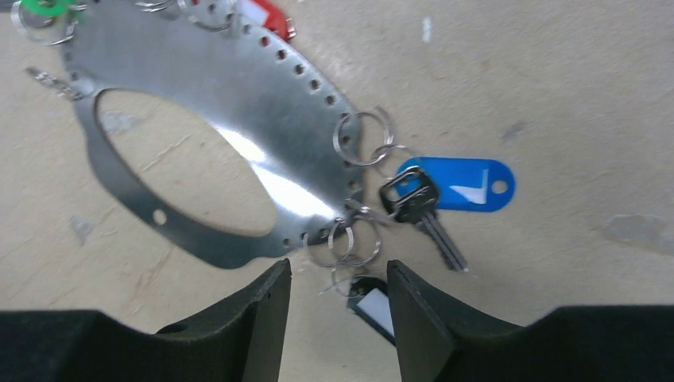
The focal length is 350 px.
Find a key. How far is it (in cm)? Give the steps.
Location: (415, 204)
Endpoints: (395, 178), (466, 267)
Size in pixels = sqrt((466 - 395)^2 + (267 - 178)^2) = 114 px
Real size ≈ 5.1 cm
Distance = focal length * real size / size in pixels = 350 * 5.1 / 114 = 15.7 cm
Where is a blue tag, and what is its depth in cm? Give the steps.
Location: (474, 181)
Endpoints: (455, 209), (458, 158)
Size in pixels = sqrt((458 - 455)^2 + (209 - 158)^2) = 51 px
Real size ≈ 2.2 cm
Distance = focal length * real size / size in pixels = 350 * 2.2 / 51 = 15.1 cm
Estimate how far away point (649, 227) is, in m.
0.135
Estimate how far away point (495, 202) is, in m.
0.145
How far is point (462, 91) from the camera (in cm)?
13.9
